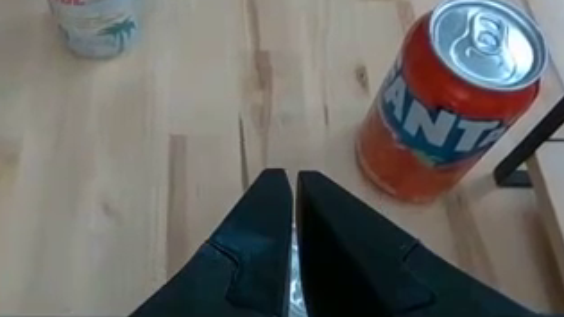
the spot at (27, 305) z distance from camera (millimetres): 302
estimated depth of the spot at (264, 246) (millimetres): 75
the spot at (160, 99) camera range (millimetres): 367
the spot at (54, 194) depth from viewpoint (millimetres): 330
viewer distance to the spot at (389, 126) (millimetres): 307
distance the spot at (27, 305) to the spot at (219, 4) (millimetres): 230
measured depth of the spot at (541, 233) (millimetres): 361
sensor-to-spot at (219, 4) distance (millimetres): 407
